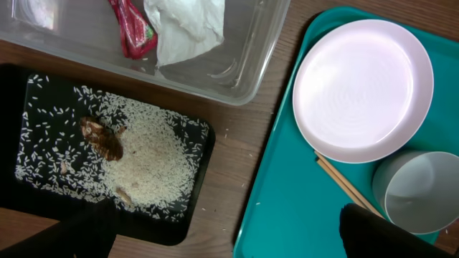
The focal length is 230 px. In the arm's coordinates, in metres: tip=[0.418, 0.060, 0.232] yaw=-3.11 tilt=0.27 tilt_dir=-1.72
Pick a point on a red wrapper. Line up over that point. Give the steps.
Red wrapper: at (139, 38)
Spot straight below the gripper: (221, 121)
Offset right in the picture ≈ -0.099 m
Offset up in the picture ≈ 0.105 m
Picture right, in the arm's axes = (cos(yaw), sin(yaw)) = (cos(-3.11), sin(-3.11)) = (-1.000, -0.032)
Picture up, in the arm's axes = (-sin(yaw), cos(yaw)) = (0.032, -1.000)
Move = offset right × picture right + offset up × picture up = -0.099 × (-1.000, -0.032) + 0.105 × (0.032, -1.000) = (0.102, -0.102) m
New position = tip + move = (0.418, 0.060) + (0.102, -0.102) = (0.520, -0.042) m
Distance to move = √(0.102² + (-0.102)²) = 0.144 m
Lined up before the move (within 0.02 m)? 0.144 ≥ 0.02, so no
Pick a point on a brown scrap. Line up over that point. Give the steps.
Brown scrap: at (104, 142)
Spot straight below the gripper: (221, 121)
Offset right in the picture ≈ -0.154 m
Offset up in the picture ≈ -0.024 m
Picture right, in the arm's axes = (cos(yaw), sin(yaw)) = (cos(-3.11), sin(-3.11)) = (-1.000, -0.032)
Picture up, in the arm's axes = (-sin(yaw), cos(yaw)) = (0.032, -1.000)
Move = offset right × picture right + offset up × picture up = -0.154 × (-1.000, -0.032) + (-0.024) × (0.032, -1.000) = (0.153, 0.029) m
New position = tip + move = (0.418, 0.060) + (0.153, 0.029) = (0.571, 0.089) m
Distance to move = √(0.153² + 0.029²) = 0.156 m
Lined up before the move (within 0.02 m)? 0.156 ≥ 0.02, so no
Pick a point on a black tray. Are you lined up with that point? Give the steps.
Black tray: at (24, 199)
Spot straight below the gripper: (221, 121)
Offset right in the picture ≈ -0.281 m
Offset up in the picture ≈ -0.111 m
Picture right, in the arm's axes = (cos(yaw), sin(yaw)) = (cos(-3.11), sin(-3.11)) = (-1.000, -0.032)
Picture up, in the arm's axes = (-sin(yaw), cos(yaw)) = (0.032, -1.000)
Move = offset right × picture right + offset up × picture up = -0.281 × (-1.000, -0.032) + (-0.111) × (0.032, -1.000) = (0.277, 0.120) m
New position = tip + move = (0.418, 0.060) + (0.277, 0.120) = (0.695, 0.180) m
Distance to move = √(0.277² + 0.120²) = 0.302 m
Lined up (within 0.02 m)? 0.302 ≥ 0.02, so no
